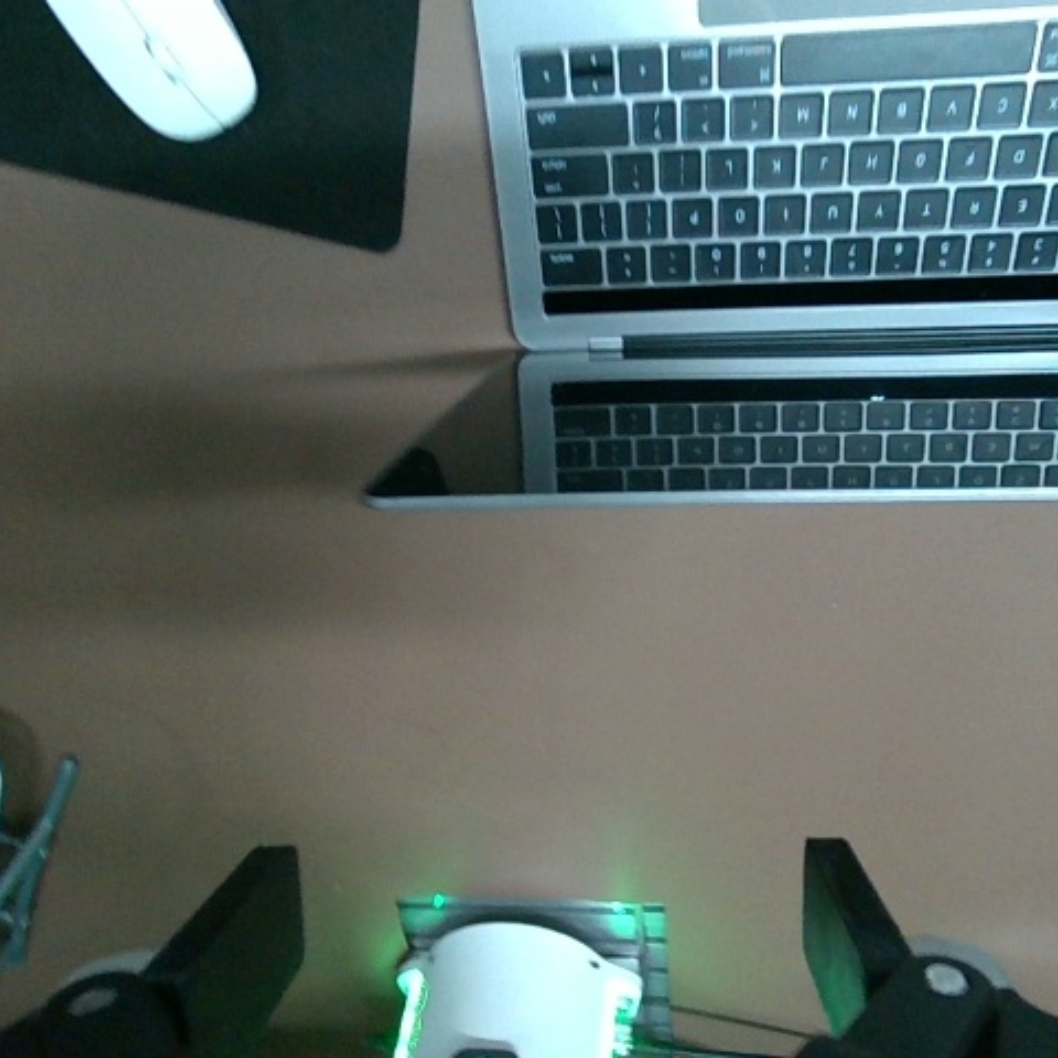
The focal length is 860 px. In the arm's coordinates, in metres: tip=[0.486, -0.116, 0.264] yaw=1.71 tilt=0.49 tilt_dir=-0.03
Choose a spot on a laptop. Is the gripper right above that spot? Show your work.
Laptop: pixel (895, 247)
Where the gripper would land: (635, 366)
Gap right in the picture ≈ 0.108 m
Gap up in the picture ≈ 0.050 m
Picture right, in the arm's axes = (cos(yaw), sin(yaw)) = (cos(1.71), sin(1.71)) = (-0.139, 0.990)
Picture up, in the arm's axes = (-sin(yaw), cos(yaw)) = (-0.990, -0.139)
Move = gap right * picture right + gap up * picture up = 0.108 * (-0.139, 0.990) + 0.050 * (-0.990, -0.139) = (-0.065, 0.100) m
Goal = tip + move = (0.486, -0.116) + (-0.065, 0.100) = (0.421, -0.016) m
Distance to move = sqrt((-0.065)^2 + 0.100^2) = 0.119 m
Lined up (within 0.02 m)? 0.119 >= 0.02, so no
